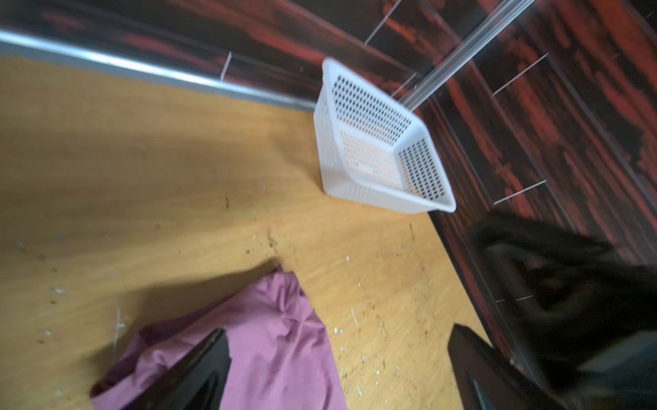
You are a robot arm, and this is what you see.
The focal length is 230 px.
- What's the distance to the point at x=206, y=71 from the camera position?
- around 382 mm
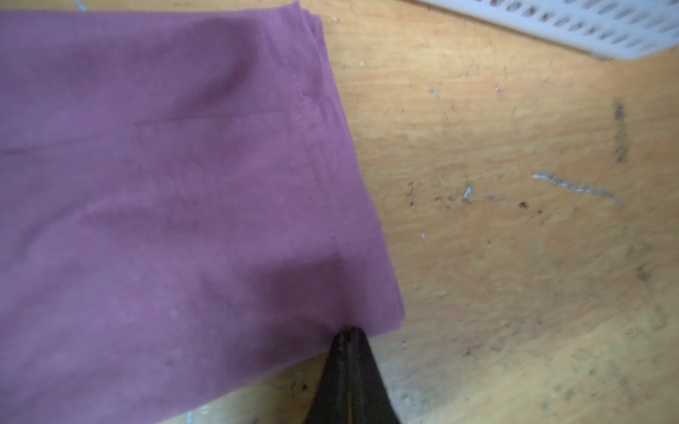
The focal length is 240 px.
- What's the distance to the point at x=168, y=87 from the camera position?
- around 91 mm
